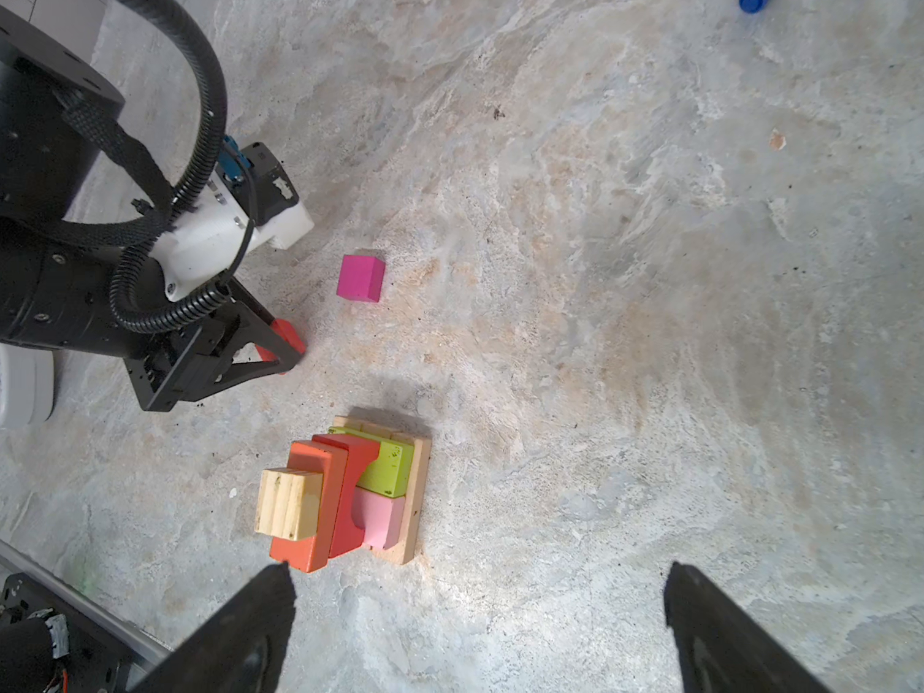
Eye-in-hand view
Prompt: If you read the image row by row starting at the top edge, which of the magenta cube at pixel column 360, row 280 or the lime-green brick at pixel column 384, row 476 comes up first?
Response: The magenta cube.

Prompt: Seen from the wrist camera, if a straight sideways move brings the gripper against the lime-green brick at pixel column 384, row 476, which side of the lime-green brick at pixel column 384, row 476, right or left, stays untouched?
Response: Left.

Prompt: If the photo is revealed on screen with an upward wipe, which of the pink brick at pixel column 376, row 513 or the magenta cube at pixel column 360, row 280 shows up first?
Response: The pink brick.

